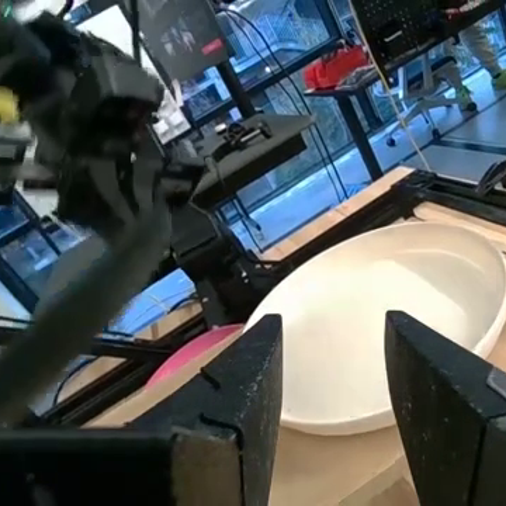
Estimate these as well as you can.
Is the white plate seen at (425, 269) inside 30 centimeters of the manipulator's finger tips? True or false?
true
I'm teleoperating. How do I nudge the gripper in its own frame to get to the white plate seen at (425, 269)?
right 8.0 centimeters, down 6.6 centimeters and forward 19.7 centimeters
